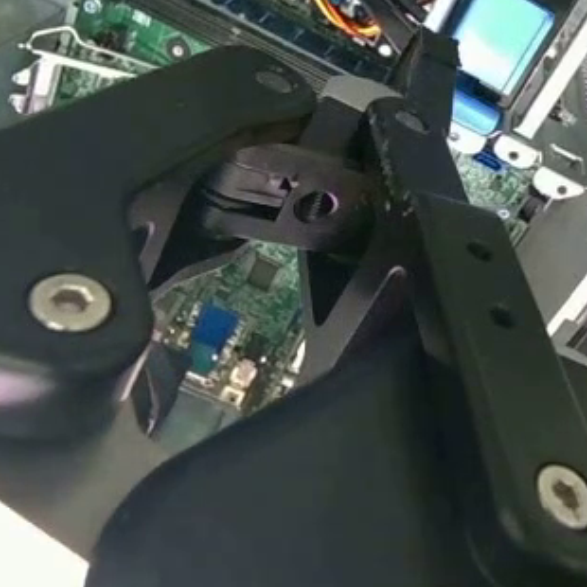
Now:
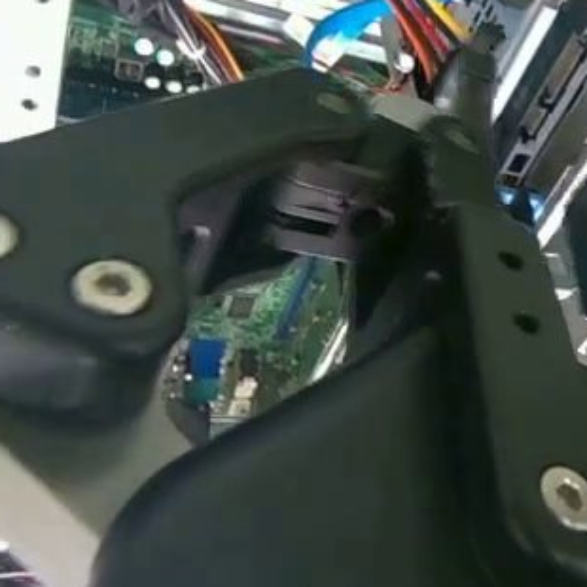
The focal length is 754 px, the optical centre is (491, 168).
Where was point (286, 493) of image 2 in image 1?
on the gripper
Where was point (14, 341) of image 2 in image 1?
on the gripper
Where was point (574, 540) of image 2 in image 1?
on the gripper
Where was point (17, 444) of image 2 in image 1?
on the gripper
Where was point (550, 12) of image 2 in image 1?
out of view
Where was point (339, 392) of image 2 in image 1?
on the gripper
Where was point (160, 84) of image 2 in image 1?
out of view
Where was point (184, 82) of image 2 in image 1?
out of view
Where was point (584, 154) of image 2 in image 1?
out of view
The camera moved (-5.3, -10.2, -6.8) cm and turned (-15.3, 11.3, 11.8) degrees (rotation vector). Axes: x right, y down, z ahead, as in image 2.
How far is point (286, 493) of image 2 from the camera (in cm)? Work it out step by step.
In image 1: it moves with the camera, so can't triangulate
Depth by eye ≈ 6.2 cm
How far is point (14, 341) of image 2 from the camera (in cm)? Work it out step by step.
In image 1: it moves with the camera, so can't triangulate
Depth by eye ≈ 6.1 cm
